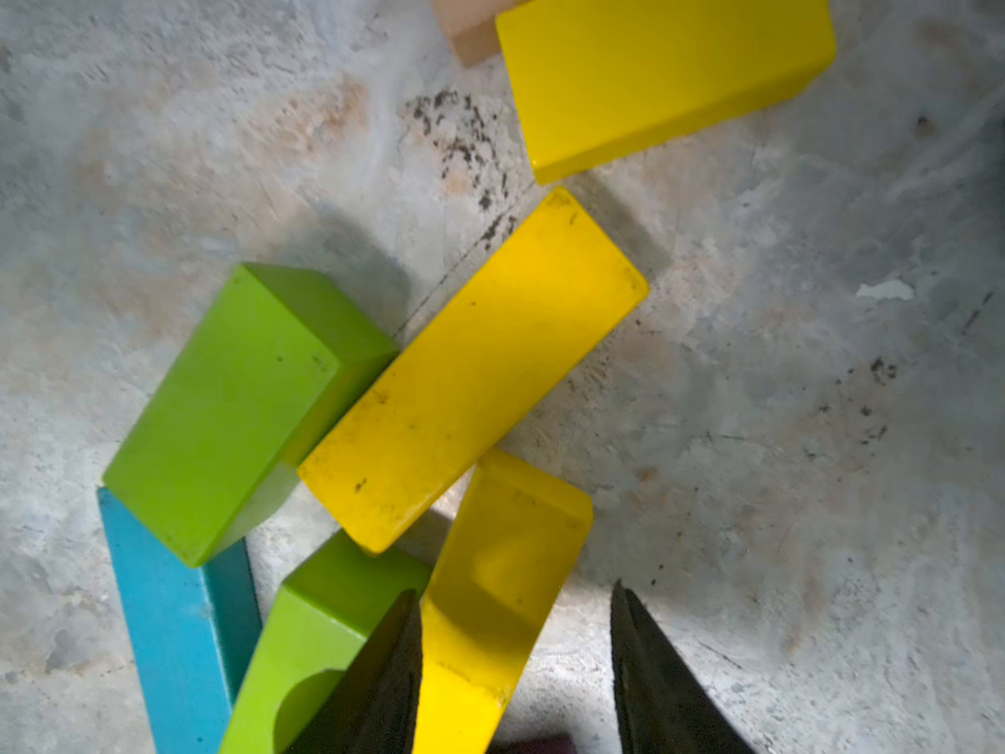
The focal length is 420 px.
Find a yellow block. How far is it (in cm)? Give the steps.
Position in the image: (556, 286)
Endpoints: (328, 509), (606, 237)
Apparent size = √((606 - 328)² + (509 - 237)²) = 389 px
Actual size ≈ 8.8 cm
Depth = focal length · actual size / apparent size = 420 · 8.8 / 389 = 9.5 cm
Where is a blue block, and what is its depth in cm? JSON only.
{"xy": [192, 616], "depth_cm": 11.5}
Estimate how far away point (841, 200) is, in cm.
9.6
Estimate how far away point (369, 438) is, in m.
0.101
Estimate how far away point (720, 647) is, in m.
0.112
